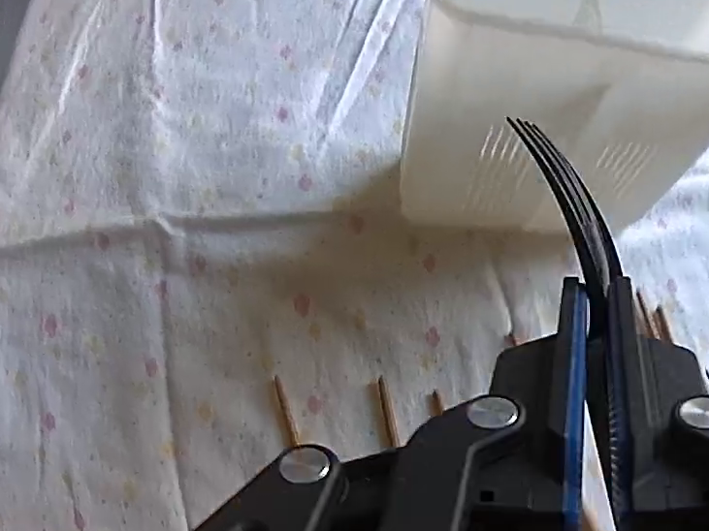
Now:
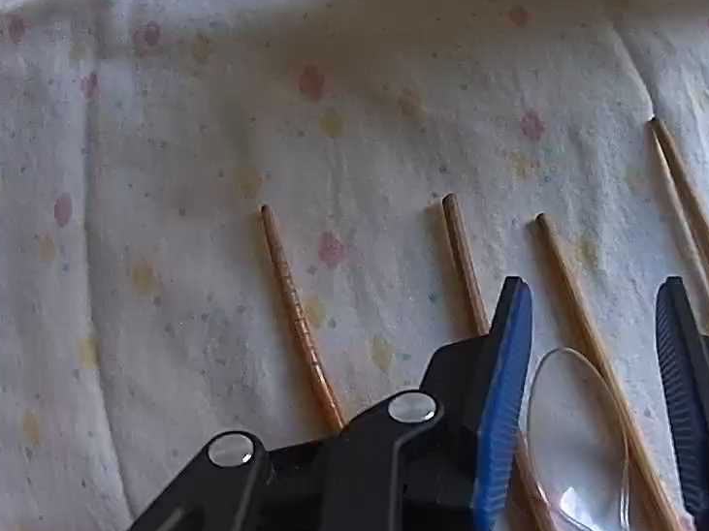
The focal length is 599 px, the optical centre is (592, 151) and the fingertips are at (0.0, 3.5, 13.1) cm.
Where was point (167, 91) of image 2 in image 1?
[213, 301]
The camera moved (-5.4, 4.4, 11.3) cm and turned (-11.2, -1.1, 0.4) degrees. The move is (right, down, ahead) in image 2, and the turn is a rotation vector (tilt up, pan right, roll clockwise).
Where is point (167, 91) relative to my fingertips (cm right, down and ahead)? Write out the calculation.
Same point in image 1: (213, 301)
Lens distortion: too large to triangulate
Depth by eye: about 14.3 cm
Right of the camera: about -12.5 cm
Down from the camera: about -1.8 cm
From the fingertips = (right, down, depth) - fingertips = (-12.5, -1.8, 14.3) - (0.0, 3.5, 13.1) = (-12.5, -5.3, 1.2) cm
Between the fingers? no
